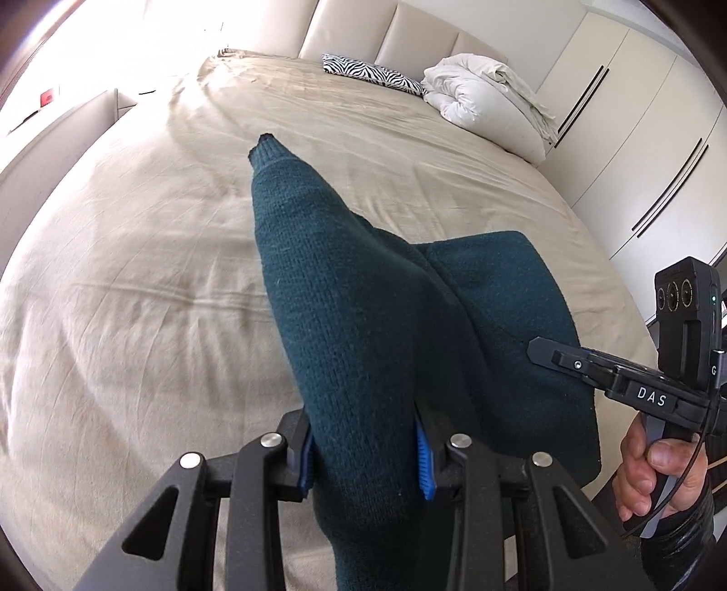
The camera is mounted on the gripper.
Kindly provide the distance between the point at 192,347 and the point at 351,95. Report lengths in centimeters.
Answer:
94.7 centimeters.
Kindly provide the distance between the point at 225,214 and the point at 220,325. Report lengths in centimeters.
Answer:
13.3 centimeters.
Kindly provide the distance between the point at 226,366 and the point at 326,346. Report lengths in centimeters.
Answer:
12.2 centimeters.
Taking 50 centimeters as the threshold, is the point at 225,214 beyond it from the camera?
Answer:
No.
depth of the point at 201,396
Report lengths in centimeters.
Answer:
16.0 centimeters.
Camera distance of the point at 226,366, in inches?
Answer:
7.0 inches.
